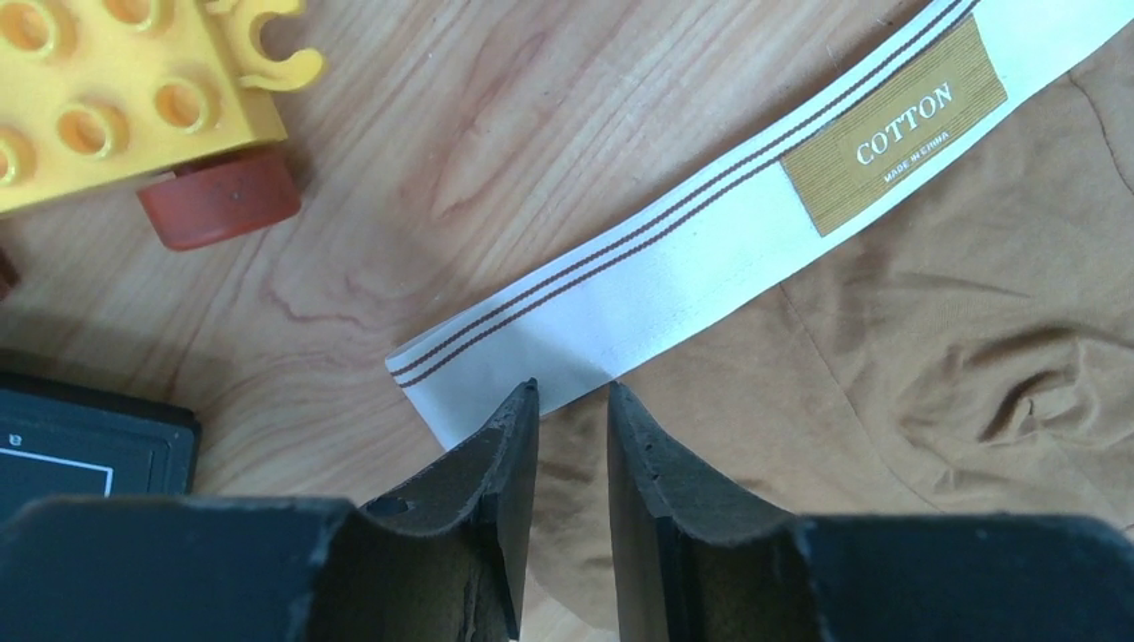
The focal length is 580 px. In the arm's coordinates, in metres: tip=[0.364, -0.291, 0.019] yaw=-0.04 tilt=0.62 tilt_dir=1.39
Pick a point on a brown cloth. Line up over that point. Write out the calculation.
Brown cloth: at (911, 387)
Where the gripper would land: (570, 389)
Error right in the image ≈ 0.101 m
Error up in the image ≈ -0.004 m
Image right, in the arm's axes = (cos(yaw), sin(yaw)) = (cos(-0.04), sin(-0.04)) = (0.999, -0.040)
Image up, in the arm's axes = (-sin(yaw), cos(yaw)) = (0.040, 0.999)
Move = error right × image right + error up × image up = 0.101 × (0.999, -0.040) + (-0.004) × (0.040, 0.999) = (0.101, -0.008) m
Target = tip + move = (0.364, -0.291) + (0.101, -0.008) = (0.465, -0.299) m
Distance to move = √(0.101² + (-0.008)²) = 0.101 m
Lined up before the move (within 0.02 m)? 0.101 ≥ 0.02, so no
